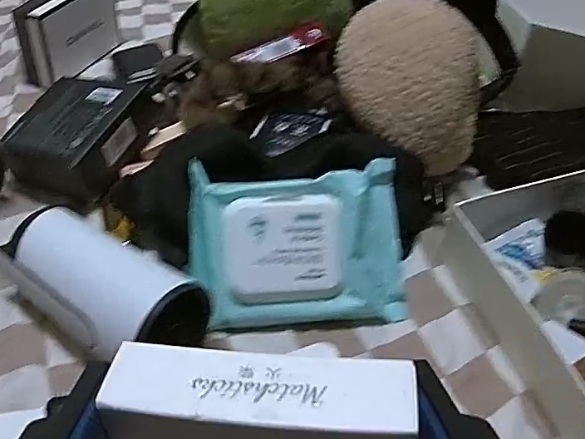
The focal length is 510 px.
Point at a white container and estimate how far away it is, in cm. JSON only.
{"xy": [583, 42], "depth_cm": 42.8}
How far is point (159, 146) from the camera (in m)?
0.432
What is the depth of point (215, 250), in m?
0.309
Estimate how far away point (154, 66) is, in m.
0.506
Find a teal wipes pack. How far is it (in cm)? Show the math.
Position in the image: (279, 252)
Opposite edges: (189, 244), (399, 243)
Size in the image = sqrt((399 - 189)^2 + (244 - 243)^2) = 210 px
Real size: about 13.6 cm
Depth = focal length * real size / size in the image = 510 * 13.6 / 210 = 33.0 cm
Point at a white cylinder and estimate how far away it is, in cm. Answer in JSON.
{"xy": [108, 293], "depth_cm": 26.4}
